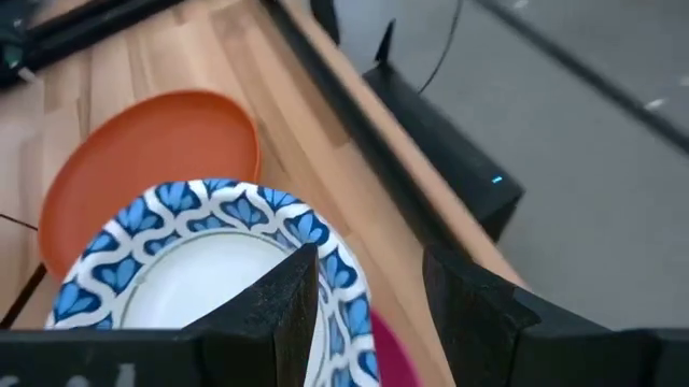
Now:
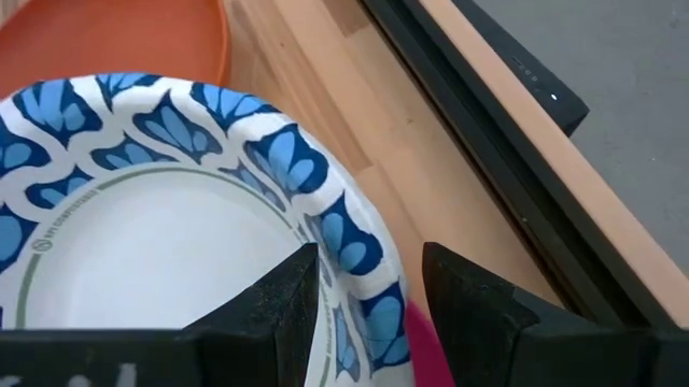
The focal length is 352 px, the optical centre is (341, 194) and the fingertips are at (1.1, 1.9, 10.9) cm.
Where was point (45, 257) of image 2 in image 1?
[140, 288]
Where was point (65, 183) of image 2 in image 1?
[165, 239]
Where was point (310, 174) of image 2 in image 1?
[320, 236]
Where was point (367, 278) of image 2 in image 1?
[349, 290]
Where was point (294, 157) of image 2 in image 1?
[312, 227]
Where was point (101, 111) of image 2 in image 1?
[203, 199]
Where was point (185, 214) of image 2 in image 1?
[234, 261]
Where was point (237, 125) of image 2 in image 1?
[281, 209]
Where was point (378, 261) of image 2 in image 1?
[355, 281]
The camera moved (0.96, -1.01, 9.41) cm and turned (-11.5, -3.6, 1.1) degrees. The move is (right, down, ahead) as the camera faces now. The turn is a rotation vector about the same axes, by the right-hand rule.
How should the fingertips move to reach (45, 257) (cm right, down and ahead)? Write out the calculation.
Same point in image 1: (140, 288)
Lens distortion: small
With the camera's turn undone = (140, 288) rotated by (11.5, 3.6, -1.1) degrees = (175, 217)
Shift in x = 175 - 45 = 130 px
Pixels from centre = 175 - 341 = -166 px
Depth = (focal length * move right - pixels from centre * move ahead) / shift = (352 * 0.96 - (-166) * 9.41) / 130 = (337.92 - (-1562.06)) / 130 = 1899.98 / 130 = 14.6 cm
Right of the camera ~ -12.4 cm
Down from the camera ~ 2.7 cm
From the fingertips = (right, down, depth) - fingertips = (-12.4, 2.7, 14.6) - (1.1, 1.9, 10.9) = (-13.5, 0.8, 3.7) cm
Between the fingers? no
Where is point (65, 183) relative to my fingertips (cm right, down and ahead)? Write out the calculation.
Same point in image 1: (165, 239)
Lens distortion: small
With the camera's turn undone = (165, 239) rotated by (11.5, 3.6, -1.1) degrees = (193, 171)
Shift in x = 193 - 65 = 128 px
Pixels from centre = 193 - 341 = -148 px
Depth = (focal length * move right - pixels from centre * move ahead) / shift = (352 * 0.96 - (-148) * 9.41) / 128 = (337.92 - (-1392.68)) / 128 = 1730.6 / 128 = 13.5 cm
Right of the camera = (x - centre x) * depth / focal length = (65 - 341) * 13.5 / 352 = -10.6 cm
Down from the camera = (y - centre y) * depth / focal length = (183 - 194) * 13.5 / 352 = -0.4 cm
From the fingertips = (right, down, depth) - fingertips = (-10.6, -0.4, 13.5) - (1.1, 1.9, 10.9) = (-11.7, -2.3, 2.6) cm
Between the fingers? no
